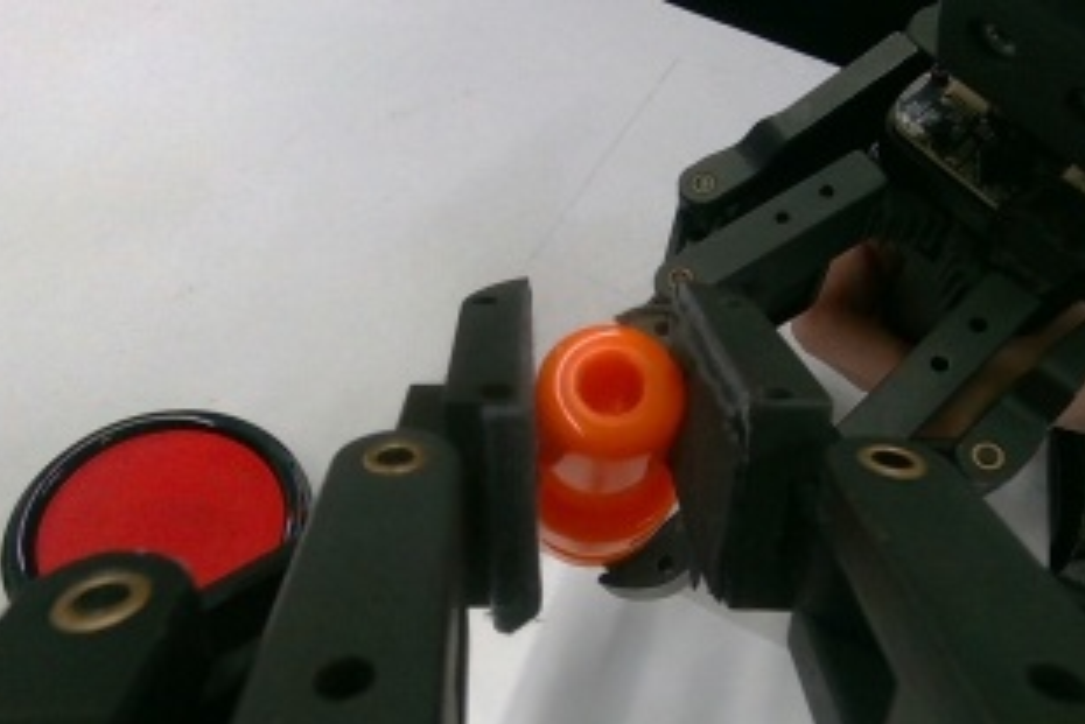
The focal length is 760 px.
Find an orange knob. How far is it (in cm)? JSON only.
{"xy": [607, 393], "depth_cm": 10.3}
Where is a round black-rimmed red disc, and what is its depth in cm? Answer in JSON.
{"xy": [180, 484], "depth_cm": 18.9}
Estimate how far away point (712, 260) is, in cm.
14.6
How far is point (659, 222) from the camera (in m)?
0.311
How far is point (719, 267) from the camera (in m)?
0.146
